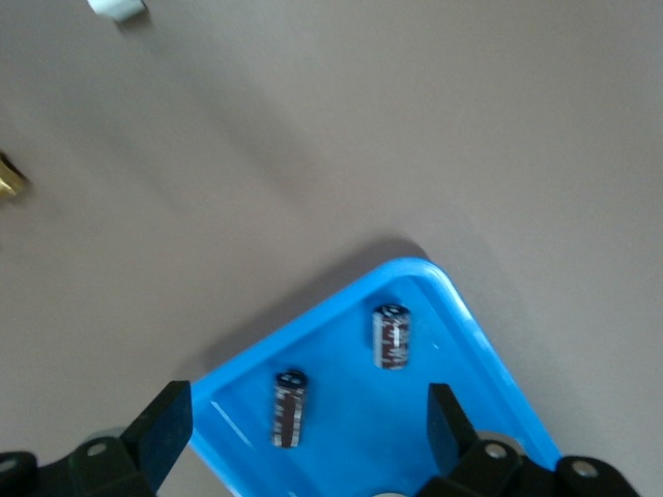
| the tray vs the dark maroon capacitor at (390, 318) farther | The tray. |
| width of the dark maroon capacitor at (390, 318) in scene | 29 mm. |
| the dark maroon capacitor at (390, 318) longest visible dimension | 51 mm. |
